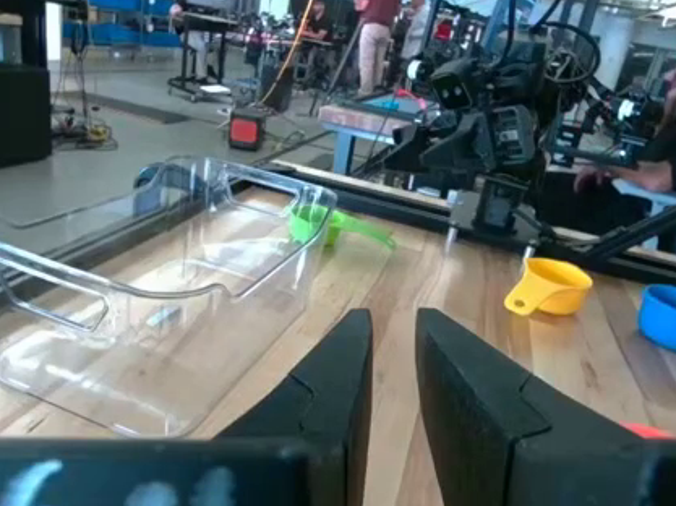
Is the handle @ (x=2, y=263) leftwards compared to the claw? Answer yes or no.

Yes

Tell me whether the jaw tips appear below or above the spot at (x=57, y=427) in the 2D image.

In the 2D image, the jaw tips are above the spot at (x=57, y=427).

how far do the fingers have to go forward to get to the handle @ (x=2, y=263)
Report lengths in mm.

It's 170 millimeters.

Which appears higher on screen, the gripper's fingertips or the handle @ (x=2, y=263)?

The handle @ (x=2, y=263) is higher in the image.

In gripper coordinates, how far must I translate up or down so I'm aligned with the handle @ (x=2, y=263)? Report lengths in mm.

The gripper should go 54 millimeters down.

